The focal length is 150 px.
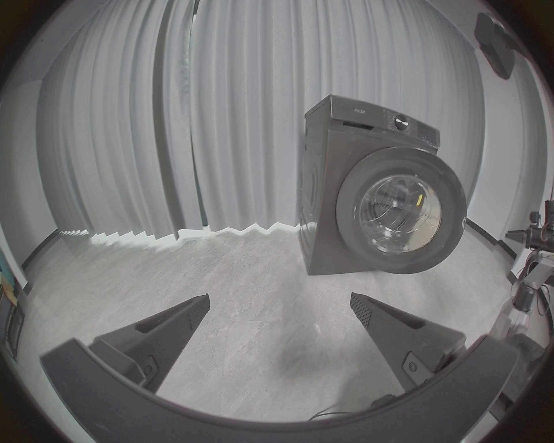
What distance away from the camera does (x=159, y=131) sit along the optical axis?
703mm

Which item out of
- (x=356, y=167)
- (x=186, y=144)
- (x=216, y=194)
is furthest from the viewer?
(x=216, y=194)

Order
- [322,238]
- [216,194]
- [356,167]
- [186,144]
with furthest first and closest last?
[216,194], [186,144], [322,238], [356,167]

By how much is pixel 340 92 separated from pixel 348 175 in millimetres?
766

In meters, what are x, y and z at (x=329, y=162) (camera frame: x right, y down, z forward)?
(0.190, -0.208, 0.496)

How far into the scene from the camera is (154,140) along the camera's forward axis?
0.673 metres

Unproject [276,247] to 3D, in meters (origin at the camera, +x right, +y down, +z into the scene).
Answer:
(0.007, 0.186, 1.036)

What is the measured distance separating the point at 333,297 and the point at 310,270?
18.7 centimetres

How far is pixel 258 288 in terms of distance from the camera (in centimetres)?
73.9

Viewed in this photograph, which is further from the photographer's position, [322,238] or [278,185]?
[278,185]

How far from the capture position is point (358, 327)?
20.65 inches

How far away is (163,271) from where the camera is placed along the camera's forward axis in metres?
0.795

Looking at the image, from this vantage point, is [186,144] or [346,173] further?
[186,144]

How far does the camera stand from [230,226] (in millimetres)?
1189

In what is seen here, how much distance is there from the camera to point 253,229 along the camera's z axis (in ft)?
4.064

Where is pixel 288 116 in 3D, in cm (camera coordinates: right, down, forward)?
(8.1, -66.2, 82.7)

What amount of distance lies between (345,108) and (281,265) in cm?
83.2

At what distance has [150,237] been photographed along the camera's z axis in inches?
43.07

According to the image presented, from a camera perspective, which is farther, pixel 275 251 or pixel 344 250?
pixel 275 251

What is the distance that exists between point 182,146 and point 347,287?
1306mm

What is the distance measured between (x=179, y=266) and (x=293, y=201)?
0.908 meters

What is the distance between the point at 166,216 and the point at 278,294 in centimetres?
89.6

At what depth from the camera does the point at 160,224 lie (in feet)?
3.049
